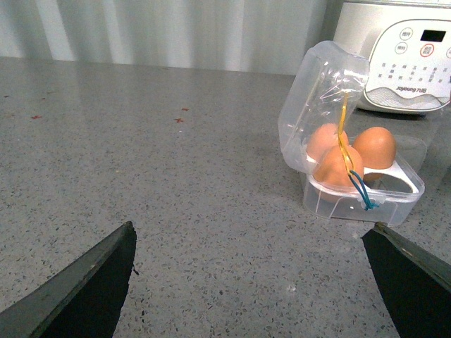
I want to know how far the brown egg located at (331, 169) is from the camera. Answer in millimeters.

Approx. 243 mm.

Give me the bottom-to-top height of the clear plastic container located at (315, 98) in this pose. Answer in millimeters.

Approx. 138 mm.

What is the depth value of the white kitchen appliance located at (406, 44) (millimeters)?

Approx. 425 mm.

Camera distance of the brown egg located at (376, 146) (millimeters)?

Approx. 274 mm.

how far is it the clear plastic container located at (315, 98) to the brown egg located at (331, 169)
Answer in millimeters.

Approx. 67 mm.

